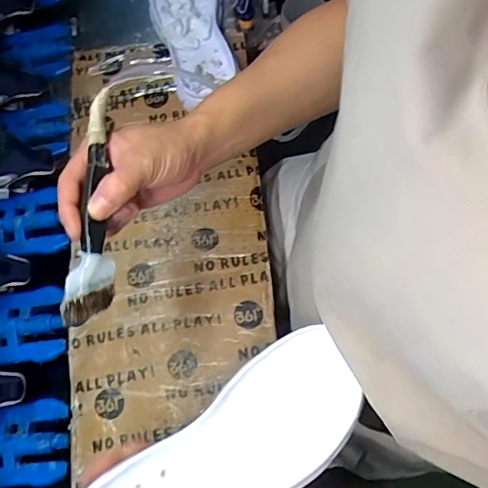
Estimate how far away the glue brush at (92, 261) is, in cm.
36.9
